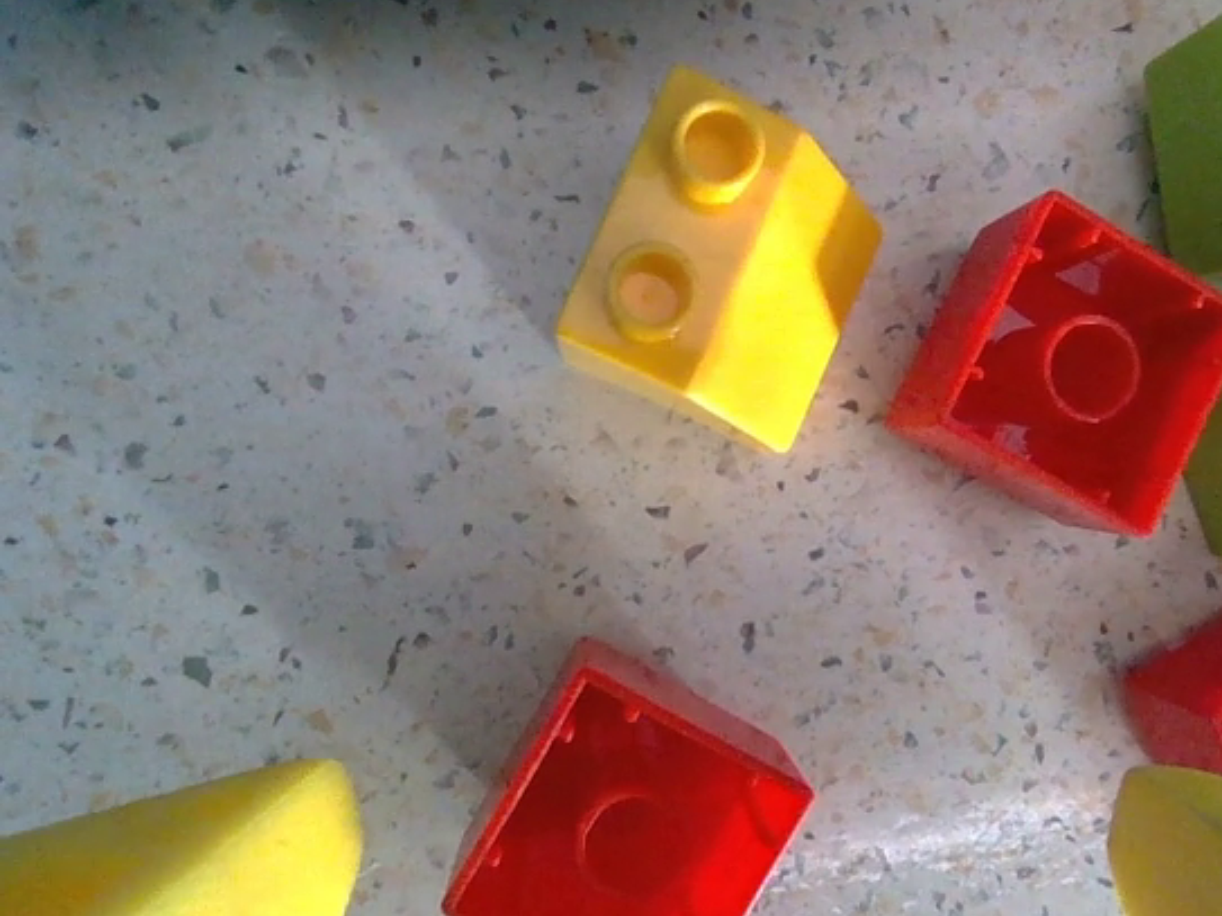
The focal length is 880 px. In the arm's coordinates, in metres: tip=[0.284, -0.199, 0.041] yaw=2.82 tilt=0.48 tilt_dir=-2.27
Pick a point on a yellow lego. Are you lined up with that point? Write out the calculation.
Yellow lego: at (721, 253)
Spot straight below the gripper: (706, 756)
Offset right in the picture ≈ -0.001 m
Offset up in the picture ≈ 0.059 m
Picture right, in the arm's axes = (cos(yaw), sin(yaw)) = (cos(2.82), sin(2.82)) = (-0.949, 0.316)
Picture up, in the arm's axes = (-sin(yaw), cos(yaw)) = (-0.316, -0.949)
Move = offset right × picture right + offset up × picture up = -0.001 × (-0.949, 0.316) + 0.059 × (-0.316, -0.949) = (-0.018, -0.056) m
Goal = tip + move = (0.284, -0.199) + (-0.018, -0.056) = (0.266, -0.255) m
Distance to move = √((-0.018)² + (-0.056)²) = 0.059 m
Lined up (within 0.02 m)? 0.059 ≥ 0.02, so no
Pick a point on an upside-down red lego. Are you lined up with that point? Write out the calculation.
Upside-down red lego: at (626, 827)
Spot straight below the gripper: (706, 756)
Offset right in the picture ≈ -0.010 m
Offset up in the picture ≈ -0.009 m
Picture right, in the arm's axes = (cos(yaw), sin(yaw)) = (cos(2.82), sin(2.82)) = (-0.949, 0.316)
Picture up, in the arm's axes = (-sin(yaw), cos(yaw)) = (-0.316, -0.949)
Move = offset right × picture right + offset up × picture up = -0.010 × (-0.949, 0.316) + (-0.009) × (-0.316, -0.949) = (0.012, 0.005) m
Goal = tip + move = (0.284, -0.199) + (0.012, 0.005) = (0.296, -0.194) m
Distance to move = √(0.012² + 0.005²) = 0.013 m
Lined up (within 0.02 m)? 0.013 < 0.02, so yes
